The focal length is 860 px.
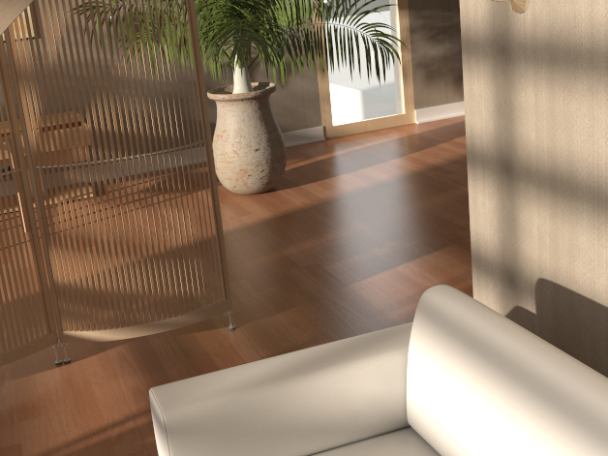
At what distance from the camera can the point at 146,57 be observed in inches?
264

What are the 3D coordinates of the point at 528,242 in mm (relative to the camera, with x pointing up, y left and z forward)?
(-39, -626, 2450)

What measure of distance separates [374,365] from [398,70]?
224 inches

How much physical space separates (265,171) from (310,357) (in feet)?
12.0

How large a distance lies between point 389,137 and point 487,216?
15.4 ft

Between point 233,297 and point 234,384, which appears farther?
point 233,297

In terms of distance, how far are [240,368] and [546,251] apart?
0.89m

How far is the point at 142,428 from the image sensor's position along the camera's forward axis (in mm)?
3075

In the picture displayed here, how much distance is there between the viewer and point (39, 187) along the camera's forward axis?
11.1 ft

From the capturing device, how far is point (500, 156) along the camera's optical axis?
2.49 m

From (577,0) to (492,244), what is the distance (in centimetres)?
83

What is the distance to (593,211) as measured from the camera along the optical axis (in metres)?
2.16

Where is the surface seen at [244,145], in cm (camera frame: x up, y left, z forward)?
(55, 40, 571)

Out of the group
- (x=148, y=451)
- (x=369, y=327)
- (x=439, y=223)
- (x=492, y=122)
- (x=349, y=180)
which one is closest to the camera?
(x=492, y=122)

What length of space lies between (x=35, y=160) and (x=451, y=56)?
5.11m

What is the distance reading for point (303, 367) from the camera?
7.07 ft

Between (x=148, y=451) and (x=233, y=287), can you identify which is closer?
(x=148, y=451)

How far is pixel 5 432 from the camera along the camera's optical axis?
3126 millimetres

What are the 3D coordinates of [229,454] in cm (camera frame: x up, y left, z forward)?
(-54, 18, 205)

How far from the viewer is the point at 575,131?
2.16m

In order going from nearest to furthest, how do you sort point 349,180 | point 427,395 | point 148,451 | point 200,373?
point 427,395
point 148,451
point 200,373
point 349,180

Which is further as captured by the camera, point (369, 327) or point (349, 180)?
point (349, 180)

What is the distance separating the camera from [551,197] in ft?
7.57
